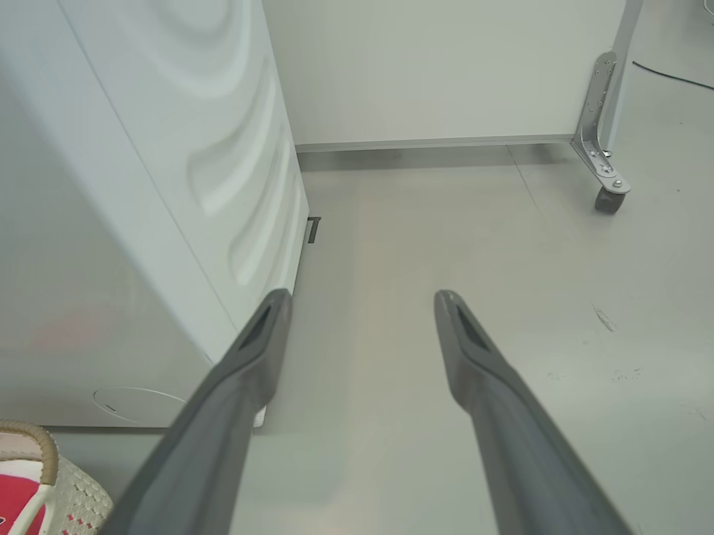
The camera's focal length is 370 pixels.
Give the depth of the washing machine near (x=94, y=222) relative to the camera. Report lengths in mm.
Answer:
It's roughly 209 mm from the lens.
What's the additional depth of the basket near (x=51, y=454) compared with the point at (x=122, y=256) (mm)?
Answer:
The basket near (x=51, y=454) is 56 mm farther back.
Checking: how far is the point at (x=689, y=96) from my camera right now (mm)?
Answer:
Maybe 1057 mm.
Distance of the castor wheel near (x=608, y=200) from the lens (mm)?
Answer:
About 670 mm.
